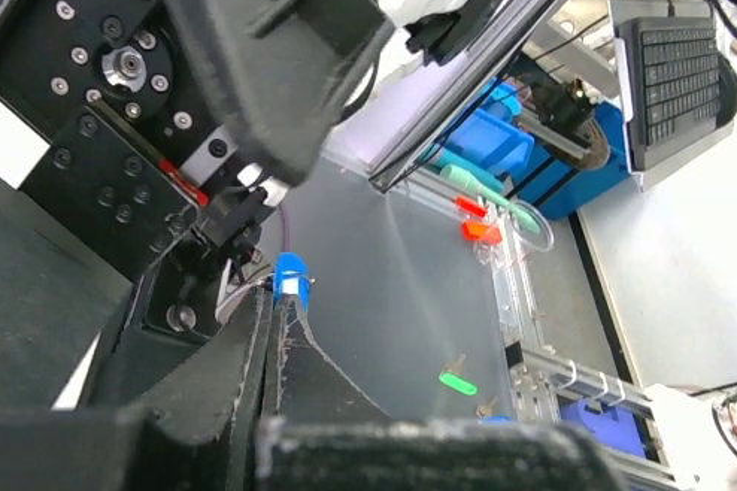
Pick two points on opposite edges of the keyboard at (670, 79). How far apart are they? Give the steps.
Real span ≈ 14.5 cm
Opposite edges: (664, 18), (678, 150)
Span in the image = √((678 - 664)² + (150 - 18)²) = 133 px
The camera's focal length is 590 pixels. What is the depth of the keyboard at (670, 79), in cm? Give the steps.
Distance = focal length × real span / span in the image = 590 × 14.5 / 133 = 64.3 cm
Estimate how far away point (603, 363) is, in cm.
232.5
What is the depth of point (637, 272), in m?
2.44
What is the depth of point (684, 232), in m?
2.30
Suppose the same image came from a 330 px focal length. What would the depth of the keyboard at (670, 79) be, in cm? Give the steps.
Distance = focal length × real span / span in the image = 330 × 14.5 / 133 = 36.0 cm
